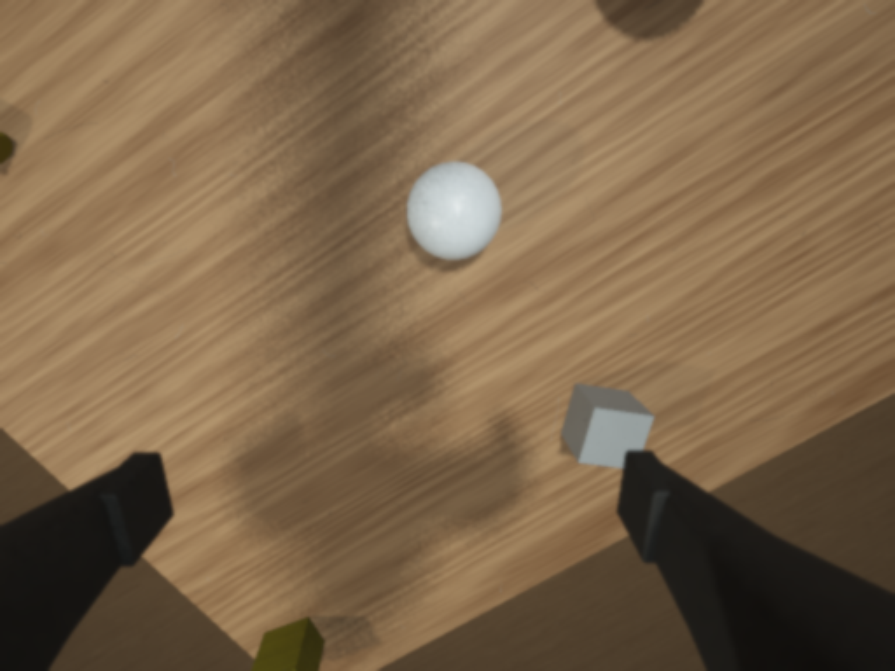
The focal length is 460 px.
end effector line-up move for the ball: 0.02 meters right / 0.05 meters up
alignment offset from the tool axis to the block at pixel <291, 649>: 0.08 meters left / 0.21 meters down
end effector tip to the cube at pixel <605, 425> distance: 0.16 meters
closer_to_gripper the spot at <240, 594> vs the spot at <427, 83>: the spot at <427, 83>
